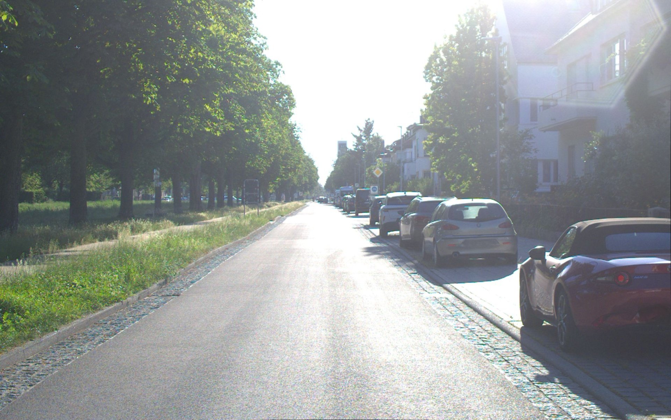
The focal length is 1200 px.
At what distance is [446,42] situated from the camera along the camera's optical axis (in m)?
56.6

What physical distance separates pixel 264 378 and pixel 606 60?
1288 inches

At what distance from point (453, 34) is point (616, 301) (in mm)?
47791

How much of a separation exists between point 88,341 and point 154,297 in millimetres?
5323

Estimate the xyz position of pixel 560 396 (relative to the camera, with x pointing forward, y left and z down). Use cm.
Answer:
(923, -175, 145)

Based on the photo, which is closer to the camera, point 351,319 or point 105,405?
point 105,405

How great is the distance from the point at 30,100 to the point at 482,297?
14.4 m

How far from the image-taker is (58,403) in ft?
29.6

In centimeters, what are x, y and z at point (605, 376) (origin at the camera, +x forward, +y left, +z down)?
(1003, -228, 141)

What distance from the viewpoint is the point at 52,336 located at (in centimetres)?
1239

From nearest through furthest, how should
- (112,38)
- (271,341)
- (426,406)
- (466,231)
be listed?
1. (426,406)
2. (271,341)
3. (466,231)
4. (112,38)

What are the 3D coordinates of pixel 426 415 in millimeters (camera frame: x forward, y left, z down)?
(8377, -655, 1457)

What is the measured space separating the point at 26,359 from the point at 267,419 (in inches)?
144

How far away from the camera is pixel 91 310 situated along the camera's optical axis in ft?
48.4

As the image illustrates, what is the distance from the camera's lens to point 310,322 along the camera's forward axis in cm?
1419

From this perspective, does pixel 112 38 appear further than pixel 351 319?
Yes

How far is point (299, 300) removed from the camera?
17337 millimetres

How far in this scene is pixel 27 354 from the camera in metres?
11.2

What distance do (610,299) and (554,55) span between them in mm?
47341

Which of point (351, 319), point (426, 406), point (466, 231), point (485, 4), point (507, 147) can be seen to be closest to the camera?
point (426, 406)

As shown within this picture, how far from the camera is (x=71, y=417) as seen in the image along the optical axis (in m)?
8.44

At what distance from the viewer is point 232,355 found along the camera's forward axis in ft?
37.3
